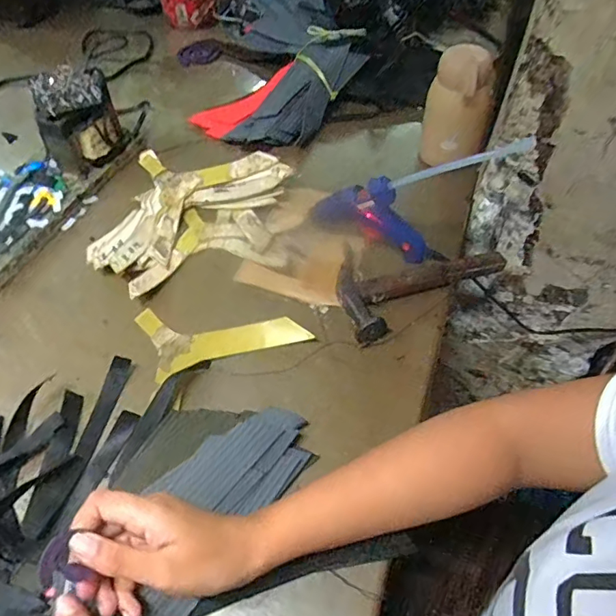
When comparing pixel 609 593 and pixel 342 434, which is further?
pixel 342 434

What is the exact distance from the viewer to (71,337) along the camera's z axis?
0.51 meters

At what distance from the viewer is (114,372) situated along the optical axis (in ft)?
1.57

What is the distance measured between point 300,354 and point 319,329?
34 millimetres

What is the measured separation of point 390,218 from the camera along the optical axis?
21.14 inches

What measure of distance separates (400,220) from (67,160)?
407 mm

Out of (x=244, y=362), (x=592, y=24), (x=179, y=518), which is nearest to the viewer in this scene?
(x=179, y=518)

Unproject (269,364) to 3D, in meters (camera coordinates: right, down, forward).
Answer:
(-0.037, 0.054, 0.488)

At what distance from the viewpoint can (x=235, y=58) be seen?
850 mm

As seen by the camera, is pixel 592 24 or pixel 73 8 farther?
pixel 73 8

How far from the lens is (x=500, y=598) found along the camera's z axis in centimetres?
32.0

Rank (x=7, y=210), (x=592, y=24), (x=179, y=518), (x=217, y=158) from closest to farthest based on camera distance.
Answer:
(x=179, y=518) < (x=592, y=24) < (x=7, y=210) < (x=217, y=158)

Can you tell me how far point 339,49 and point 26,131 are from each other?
46.8 cm

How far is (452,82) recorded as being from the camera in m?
0.59

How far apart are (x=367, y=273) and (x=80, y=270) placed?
12.32 inches

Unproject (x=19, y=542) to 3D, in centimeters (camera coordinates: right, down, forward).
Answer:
(-21.6, 17.6, 37.9)

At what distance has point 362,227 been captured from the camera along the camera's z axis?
0.55 meters

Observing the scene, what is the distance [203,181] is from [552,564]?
20.61 inches

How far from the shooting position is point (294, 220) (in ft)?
1.91

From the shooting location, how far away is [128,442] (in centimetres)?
44.0

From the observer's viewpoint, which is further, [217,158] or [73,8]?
[73,8]

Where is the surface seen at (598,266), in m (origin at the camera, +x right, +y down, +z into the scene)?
(0.303, -0.044, 0.528)

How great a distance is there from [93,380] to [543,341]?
535 millimetres
